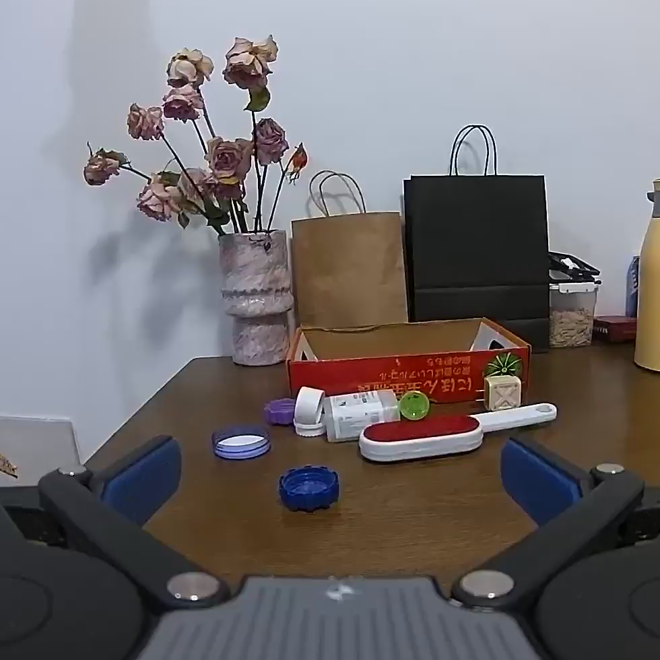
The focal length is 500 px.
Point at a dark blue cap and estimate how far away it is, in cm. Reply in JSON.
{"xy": [312, 487], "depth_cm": 43.8}
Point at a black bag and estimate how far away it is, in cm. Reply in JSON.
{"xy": [473, 232], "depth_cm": 87.8}
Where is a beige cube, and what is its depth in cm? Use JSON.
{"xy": [500, 390], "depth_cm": 61.9}
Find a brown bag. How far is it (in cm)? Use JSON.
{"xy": [346, 259], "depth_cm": 93.4}
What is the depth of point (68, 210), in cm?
98.6
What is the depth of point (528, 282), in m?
0.881
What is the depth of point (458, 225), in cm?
87.8
